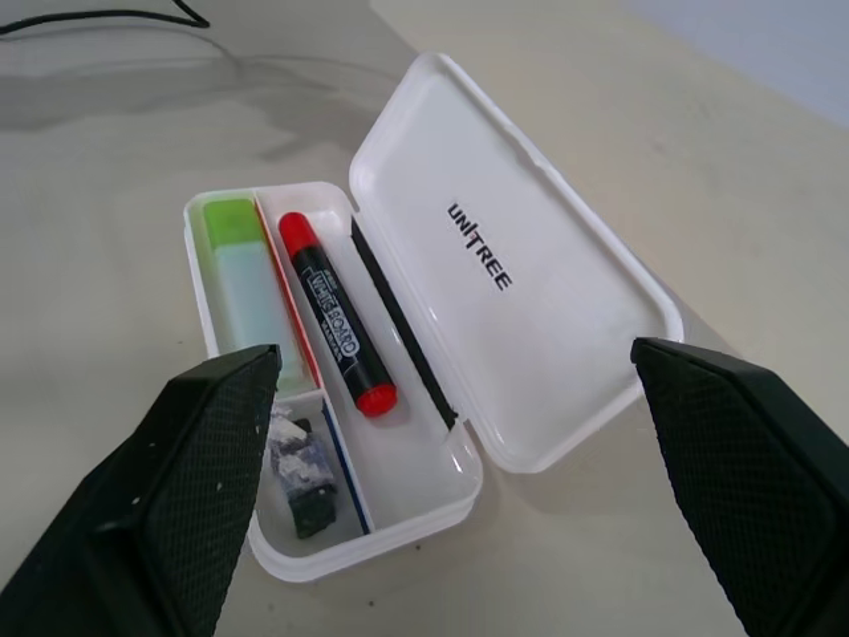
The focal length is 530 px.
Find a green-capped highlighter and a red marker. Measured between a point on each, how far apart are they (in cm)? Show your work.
Green-capped highlighter: pixel (252, 297), depth ≈ 23.9 cm
Red marker: pixel (369, 384), depth ≈ 21.2 cm
Offset across the image ≈ 6.6 cm
Depth offset = 23.9 − 21.2 = 2.7 cm
Distance = √(offset across the image² + depth offset²) = √(6.6² + 2.7²) = 7.1 cm
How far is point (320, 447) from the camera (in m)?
0.20
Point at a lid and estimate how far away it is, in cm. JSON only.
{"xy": [525, 301], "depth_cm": 20.8}
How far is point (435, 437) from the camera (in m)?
0.22
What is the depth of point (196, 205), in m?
0.27
